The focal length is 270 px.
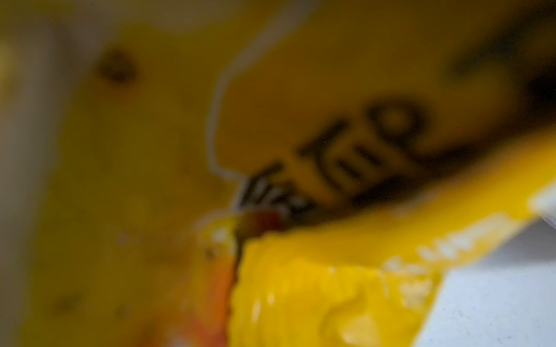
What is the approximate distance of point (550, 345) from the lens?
0.902ft

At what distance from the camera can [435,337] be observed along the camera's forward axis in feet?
0.82

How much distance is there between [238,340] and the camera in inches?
2.31

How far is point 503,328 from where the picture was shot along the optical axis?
0.27 m

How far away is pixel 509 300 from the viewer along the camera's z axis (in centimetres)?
28.5

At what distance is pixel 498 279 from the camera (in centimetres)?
29.4

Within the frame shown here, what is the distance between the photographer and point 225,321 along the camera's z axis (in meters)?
0.07

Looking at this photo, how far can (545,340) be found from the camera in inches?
10.86
